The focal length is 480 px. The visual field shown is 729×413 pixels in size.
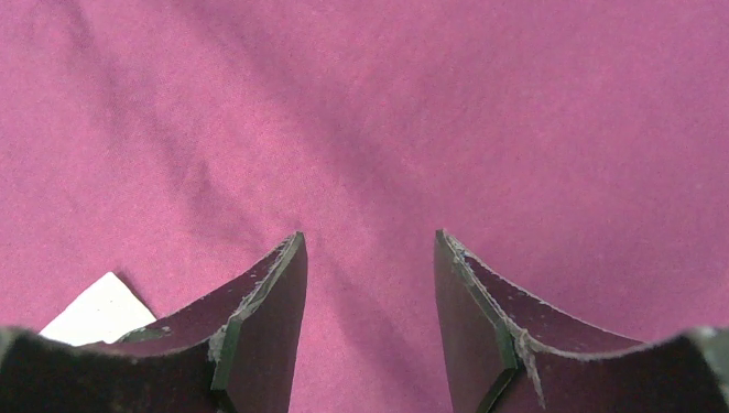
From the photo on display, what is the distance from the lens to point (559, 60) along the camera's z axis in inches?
8.25

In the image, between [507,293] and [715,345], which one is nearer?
[715,345]

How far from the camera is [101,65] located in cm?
20.6

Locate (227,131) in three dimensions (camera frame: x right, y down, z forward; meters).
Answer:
(-0.059, -0.032, 0.205)

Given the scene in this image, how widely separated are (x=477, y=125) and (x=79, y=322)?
0.614ft

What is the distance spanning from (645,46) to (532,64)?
5.4cm

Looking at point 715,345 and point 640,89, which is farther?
point 640,89

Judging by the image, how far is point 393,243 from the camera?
0.20m

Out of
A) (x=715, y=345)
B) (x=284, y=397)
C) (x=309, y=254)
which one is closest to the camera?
(x=715, y=345)

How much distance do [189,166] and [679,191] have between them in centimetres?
21.5

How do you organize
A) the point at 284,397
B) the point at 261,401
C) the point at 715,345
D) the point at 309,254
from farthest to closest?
the point at 309,254 > the point at 284,397 > the point at 261,401 > the point at 715,345

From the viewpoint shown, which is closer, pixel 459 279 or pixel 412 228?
pixel 459 279

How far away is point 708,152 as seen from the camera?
0.21m

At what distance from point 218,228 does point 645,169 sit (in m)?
0.19

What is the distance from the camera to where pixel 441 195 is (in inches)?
8.10

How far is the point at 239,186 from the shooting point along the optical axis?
204 mm

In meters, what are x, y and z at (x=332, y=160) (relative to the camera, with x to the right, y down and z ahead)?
(-0.014, -0.020, 0.206)

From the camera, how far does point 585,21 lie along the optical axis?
0.691 feet

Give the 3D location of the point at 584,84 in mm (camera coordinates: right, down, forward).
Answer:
(99, -55, 209)

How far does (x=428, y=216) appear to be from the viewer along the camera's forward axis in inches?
8.09

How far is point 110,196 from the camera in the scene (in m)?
0.20

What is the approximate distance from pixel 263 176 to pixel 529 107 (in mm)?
120

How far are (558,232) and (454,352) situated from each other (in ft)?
0.38
